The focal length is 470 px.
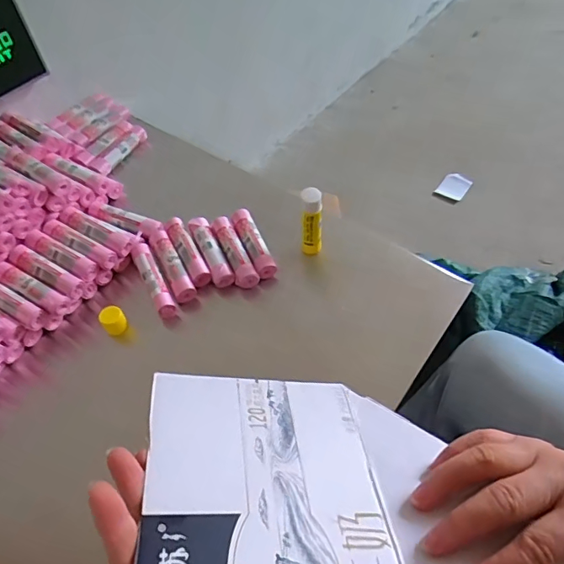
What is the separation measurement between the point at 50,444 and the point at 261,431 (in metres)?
0.498

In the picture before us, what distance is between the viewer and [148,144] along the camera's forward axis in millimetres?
896

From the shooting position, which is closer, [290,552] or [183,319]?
[290,552]

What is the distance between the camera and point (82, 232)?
0.695 m

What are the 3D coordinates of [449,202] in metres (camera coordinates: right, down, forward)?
(0.538, -0.255, 1.512)

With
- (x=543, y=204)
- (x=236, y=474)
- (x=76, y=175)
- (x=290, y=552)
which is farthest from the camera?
(x=543, y=204)

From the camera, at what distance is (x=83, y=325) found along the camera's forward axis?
690mm

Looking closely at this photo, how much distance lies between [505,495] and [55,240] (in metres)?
0.644

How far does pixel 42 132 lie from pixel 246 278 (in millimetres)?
460

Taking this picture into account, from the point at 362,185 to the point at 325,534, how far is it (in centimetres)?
168.6

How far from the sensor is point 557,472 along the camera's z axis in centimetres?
26.8

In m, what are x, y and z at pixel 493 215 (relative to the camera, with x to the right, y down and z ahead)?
(0.660, -0.209, 1.470)

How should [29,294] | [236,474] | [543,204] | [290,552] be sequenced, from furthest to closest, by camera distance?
[543,204] > [29,294] > [236,474] > [290,552]

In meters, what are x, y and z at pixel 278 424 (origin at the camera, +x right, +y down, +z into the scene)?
(-0.003, 0.098, 0.322)

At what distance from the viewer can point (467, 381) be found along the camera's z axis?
0.554m

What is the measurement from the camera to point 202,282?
67.0 centimetres

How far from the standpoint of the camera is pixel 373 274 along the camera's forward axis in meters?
0.701

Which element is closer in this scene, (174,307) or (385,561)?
(385,561)

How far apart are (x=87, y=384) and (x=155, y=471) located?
0.484 m

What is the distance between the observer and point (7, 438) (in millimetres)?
636

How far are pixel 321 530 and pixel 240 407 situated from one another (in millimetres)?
94

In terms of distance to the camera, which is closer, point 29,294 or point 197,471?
point 197,471

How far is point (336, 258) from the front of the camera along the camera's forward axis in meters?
0.705
